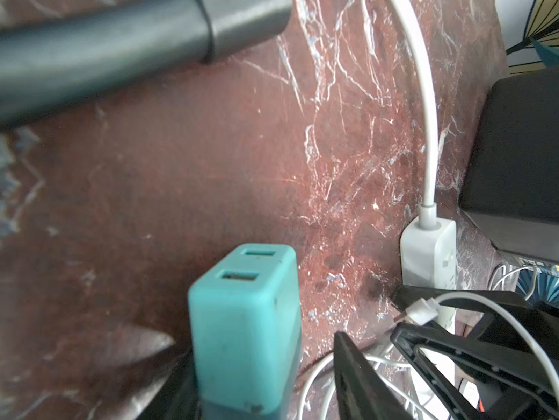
Question: What's the fingertip-to-target distance if the target is the teal two-port USB charger block at (246, 327)?
Answer: 4.0 centimeters

